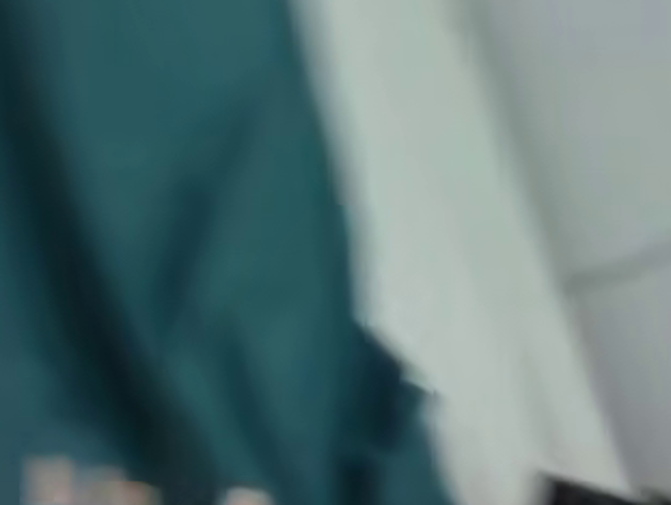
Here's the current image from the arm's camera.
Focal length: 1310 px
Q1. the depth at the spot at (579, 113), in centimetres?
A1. 93.0 centimetres

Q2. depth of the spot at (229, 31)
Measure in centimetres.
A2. 45.8 centimetres

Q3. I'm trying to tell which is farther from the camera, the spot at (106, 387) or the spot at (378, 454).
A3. The spot at (378, 454)

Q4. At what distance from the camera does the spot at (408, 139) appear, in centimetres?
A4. 62.8 centimetres

